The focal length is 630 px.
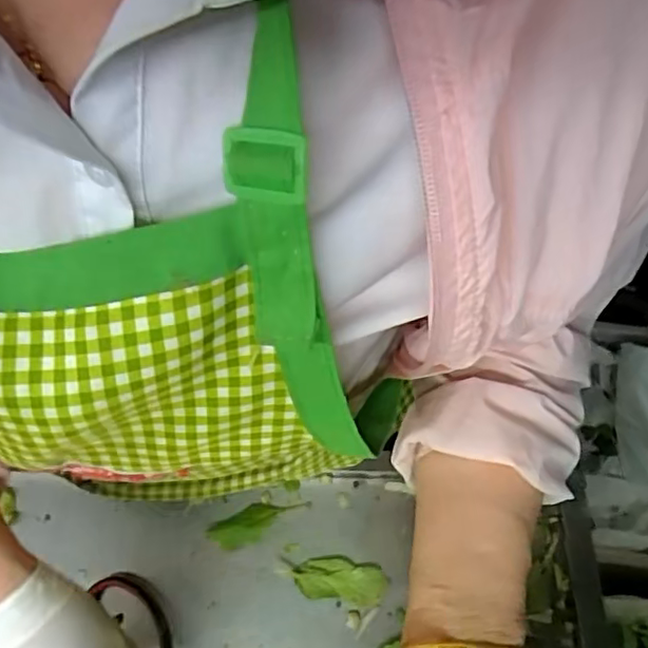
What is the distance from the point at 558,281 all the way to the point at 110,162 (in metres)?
0.158

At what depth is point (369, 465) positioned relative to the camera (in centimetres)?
49.6

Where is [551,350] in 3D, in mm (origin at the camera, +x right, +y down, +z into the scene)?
(128, 15, 356)

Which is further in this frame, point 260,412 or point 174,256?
point 260,412

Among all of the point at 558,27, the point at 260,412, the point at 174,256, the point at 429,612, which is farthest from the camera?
the point at 429,612

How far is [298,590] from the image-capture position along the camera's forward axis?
1.543 ft

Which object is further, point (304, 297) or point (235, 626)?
point (235, 626)

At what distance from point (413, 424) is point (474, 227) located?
18.8 cm

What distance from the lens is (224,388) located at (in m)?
0.258

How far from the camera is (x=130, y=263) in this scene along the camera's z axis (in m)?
0.219

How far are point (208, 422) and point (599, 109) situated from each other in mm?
187

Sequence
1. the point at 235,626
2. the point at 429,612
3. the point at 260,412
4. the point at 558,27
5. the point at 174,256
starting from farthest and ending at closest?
the point at 235,626
the point at 429,612
the point at 260,412
the point at 174,256
the point at 558,27

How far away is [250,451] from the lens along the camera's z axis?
29.0 centimetres

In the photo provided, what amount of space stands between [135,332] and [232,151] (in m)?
0.074

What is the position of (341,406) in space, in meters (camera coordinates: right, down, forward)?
(0.007, 0.034, 0.263)

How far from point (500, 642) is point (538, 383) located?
134mm

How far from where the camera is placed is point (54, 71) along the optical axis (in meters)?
0.196

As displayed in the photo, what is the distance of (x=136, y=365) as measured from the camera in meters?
0.230

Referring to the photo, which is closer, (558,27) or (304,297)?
(558,27)

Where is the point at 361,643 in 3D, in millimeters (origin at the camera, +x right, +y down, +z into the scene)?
(27, 227, 450)

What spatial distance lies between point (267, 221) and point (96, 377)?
8.7 centimetres

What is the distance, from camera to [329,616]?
1.506ft

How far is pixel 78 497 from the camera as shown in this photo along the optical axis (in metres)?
0.501
